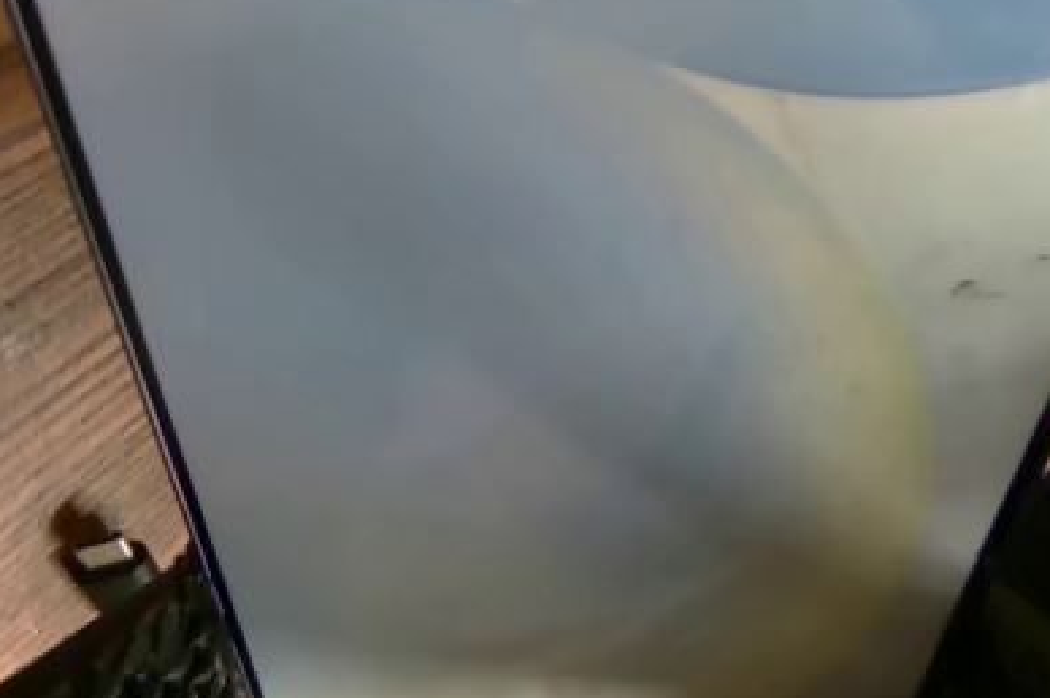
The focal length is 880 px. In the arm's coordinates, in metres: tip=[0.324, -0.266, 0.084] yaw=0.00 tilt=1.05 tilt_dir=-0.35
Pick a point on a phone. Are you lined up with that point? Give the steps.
Phone: pixel (602, 296)
Spot straight below the gripper: (594, 607)
Error right in the image: about 0.002 m
Error up in the image: about 0.044 m
Image right, in the arm's axes = (cos(yaw), sin(yaw)) = (cos(0.00), sin(0.00)) = (1.000, 0.000)
Image up, in the arm's axes = (-sin(yaw), cos(yaw)) = (0.000, 1.000)
Move = error right * image right + error up * image up = 0.002 * (1.000, 0.000) + 0.044 * (0.000, 1.000) = (0.002, 0.044) m
Target = tip + move = (0.324, -0.266) + (0.002, 0.044) = (0.326, -0.222) m
Length of the move = sqrt(0.002^2 + 0.044^2) = 0.044 m
Lined up (within 0.02 m)? 0.044 >= 0.02, so no
